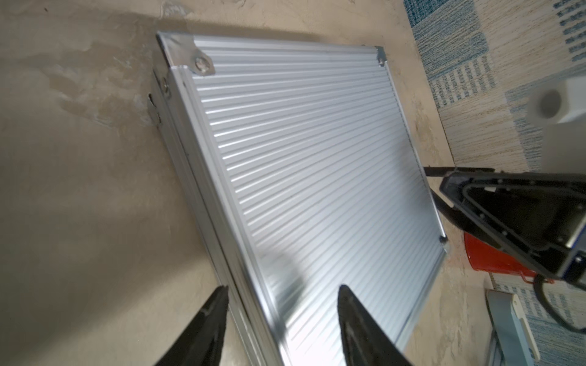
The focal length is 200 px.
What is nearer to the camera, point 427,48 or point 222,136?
point 222,136

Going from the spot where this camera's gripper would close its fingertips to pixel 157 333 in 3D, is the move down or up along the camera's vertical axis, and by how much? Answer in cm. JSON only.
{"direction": "down", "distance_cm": 3.2}

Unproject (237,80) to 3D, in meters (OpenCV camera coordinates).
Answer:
(-0.023, -0.045, 0.102)

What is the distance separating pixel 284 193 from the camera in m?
0.10

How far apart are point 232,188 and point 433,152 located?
1.471 feet

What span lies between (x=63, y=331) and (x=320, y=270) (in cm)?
12.6

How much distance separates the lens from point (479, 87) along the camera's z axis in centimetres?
43.7

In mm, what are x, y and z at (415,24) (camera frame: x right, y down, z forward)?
(317, -347, 493)

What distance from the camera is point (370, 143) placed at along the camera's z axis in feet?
0.53

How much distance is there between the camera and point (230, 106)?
0.319 feet

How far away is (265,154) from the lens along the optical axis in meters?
0.10

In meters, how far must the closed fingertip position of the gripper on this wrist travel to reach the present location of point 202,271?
0.07

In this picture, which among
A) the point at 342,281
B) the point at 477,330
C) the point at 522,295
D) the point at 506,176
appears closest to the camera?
the point at 342,281

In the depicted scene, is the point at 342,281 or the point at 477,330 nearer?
the point at 342,281

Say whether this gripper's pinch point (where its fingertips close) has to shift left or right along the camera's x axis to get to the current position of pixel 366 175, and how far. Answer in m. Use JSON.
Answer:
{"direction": "right", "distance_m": 0.060}

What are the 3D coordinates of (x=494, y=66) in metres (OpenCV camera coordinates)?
(0.426, -0.212, 0.414)

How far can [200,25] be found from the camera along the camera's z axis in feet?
0.53

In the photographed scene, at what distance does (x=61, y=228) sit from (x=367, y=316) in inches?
5.73

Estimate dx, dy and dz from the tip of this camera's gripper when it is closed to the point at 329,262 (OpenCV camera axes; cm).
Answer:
(2.5, -0.7, 1.8)

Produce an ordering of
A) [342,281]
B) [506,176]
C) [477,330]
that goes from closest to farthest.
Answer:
[342,281] → [506,176] → [477,330]

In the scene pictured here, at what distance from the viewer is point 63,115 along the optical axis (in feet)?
0.36

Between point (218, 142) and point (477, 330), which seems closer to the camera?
point (218, 142)

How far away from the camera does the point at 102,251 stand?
109 millimetres

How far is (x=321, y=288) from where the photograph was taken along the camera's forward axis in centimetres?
10.6

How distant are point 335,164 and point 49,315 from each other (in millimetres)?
161

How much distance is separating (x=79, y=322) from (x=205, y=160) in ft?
0.33

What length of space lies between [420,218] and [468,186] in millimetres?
44
